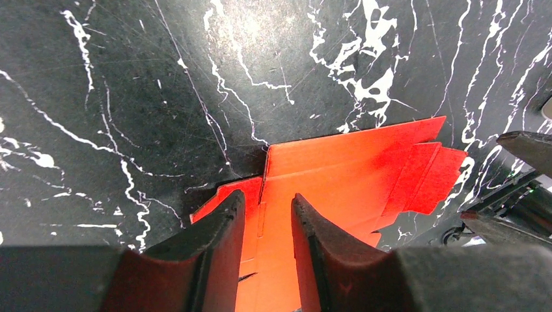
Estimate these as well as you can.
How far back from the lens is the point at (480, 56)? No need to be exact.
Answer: 8 inches
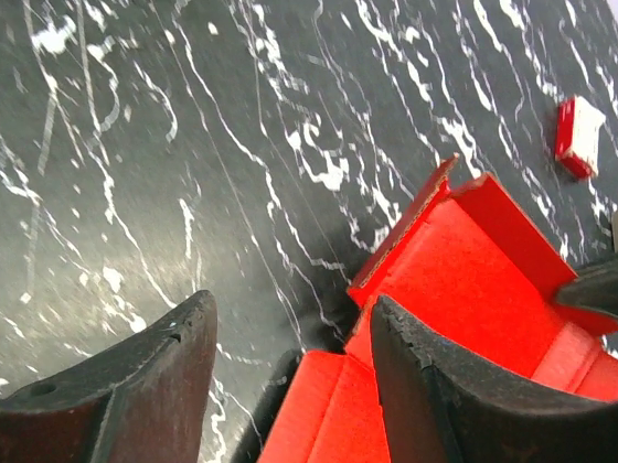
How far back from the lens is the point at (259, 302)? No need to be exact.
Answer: 9 inches
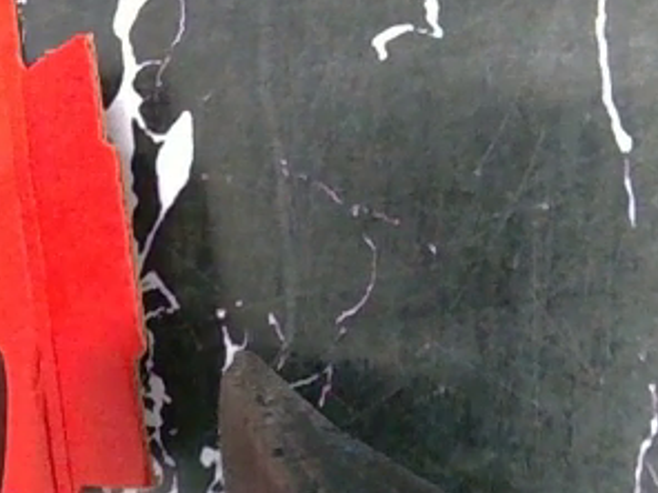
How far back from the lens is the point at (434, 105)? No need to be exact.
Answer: 6 inches
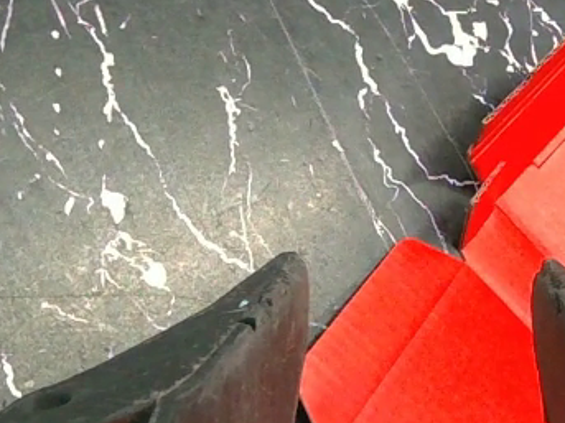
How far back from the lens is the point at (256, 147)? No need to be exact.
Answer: 9 inches
